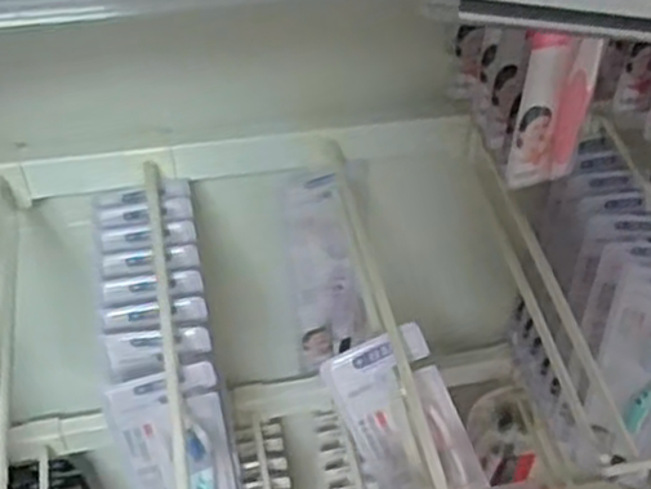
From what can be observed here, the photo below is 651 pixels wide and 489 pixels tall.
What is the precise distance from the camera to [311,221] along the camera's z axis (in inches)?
25.26

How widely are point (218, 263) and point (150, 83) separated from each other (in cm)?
18.5

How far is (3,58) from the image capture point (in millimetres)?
582

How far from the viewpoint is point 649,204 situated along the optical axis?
592 millimetres

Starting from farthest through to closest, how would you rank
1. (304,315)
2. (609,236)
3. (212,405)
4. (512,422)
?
(512,422)
(304,315)
(609,236)
(212,405)

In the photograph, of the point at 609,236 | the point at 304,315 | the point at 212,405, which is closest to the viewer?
the point at 212,405

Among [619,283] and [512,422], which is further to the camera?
[512,422]

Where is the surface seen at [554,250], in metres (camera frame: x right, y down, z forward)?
(0.163, 0.005, 0.660)

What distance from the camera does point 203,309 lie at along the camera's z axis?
535mm

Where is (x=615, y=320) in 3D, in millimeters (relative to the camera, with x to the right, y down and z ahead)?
(185, 48, 587)

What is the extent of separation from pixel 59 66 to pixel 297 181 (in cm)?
15.2

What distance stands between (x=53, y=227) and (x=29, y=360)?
14.1 centimetres

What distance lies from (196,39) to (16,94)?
0.109 metres

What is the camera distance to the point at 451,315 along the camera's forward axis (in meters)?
0.786

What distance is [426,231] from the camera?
73.3cm

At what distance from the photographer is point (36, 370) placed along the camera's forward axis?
0.763 metres

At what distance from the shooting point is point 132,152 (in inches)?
23.54

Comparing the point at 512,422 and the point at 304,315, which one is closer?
the point at 304,315

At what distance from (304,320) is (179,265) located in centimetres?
18.7

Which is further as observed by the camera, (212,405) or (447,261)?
(447,261)

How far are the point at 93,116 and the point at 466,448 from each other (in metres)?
0.301

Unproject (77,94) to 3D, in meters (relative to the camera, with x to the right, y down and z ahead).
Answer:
(-0.145, -0.087, 0.600)

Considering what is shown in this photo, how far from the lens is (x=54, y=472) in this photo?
0.786 metres
